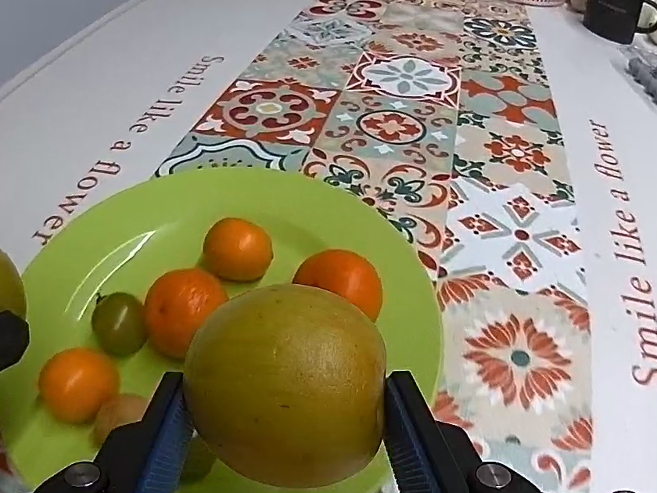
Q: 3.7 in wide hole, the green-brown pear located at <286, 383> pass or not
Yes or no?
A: yes
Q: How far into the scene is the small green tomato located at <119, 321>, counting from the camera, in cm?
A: ~21.5 cm
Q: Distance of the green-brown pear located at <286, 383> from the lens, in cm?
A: ~9.3 cm
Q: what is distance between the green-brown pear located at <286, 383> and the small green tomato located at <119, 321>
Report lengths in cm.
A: ~14.5 cm
